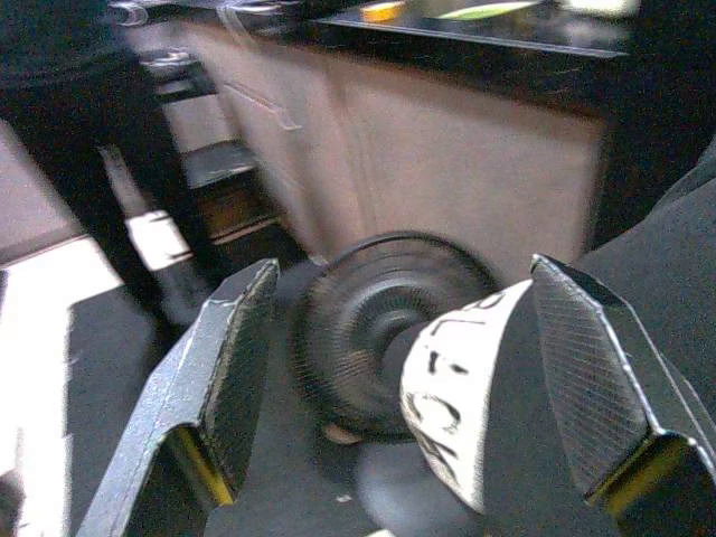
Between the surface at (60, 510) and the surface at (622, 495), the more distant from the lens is the surface at (60, 510).
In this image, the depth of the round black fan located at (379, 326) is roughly 28.0 inches.
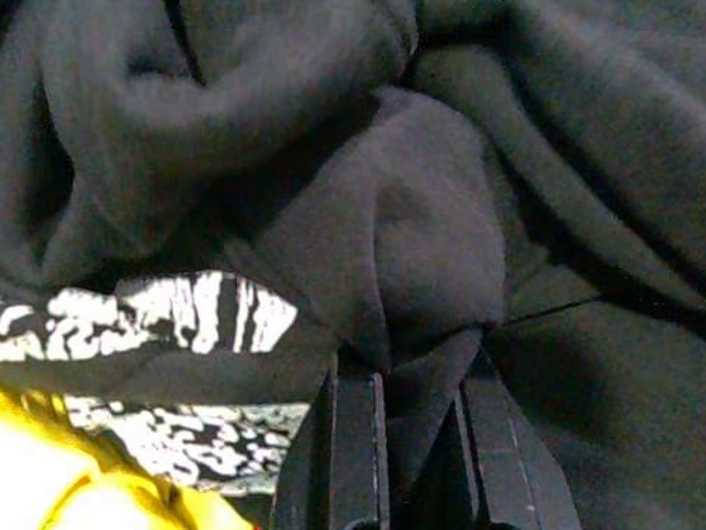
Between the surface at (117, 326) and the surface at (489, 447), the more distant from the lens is the surface at (117, 326).
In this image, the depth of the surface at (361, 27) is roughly 2.7 inches.
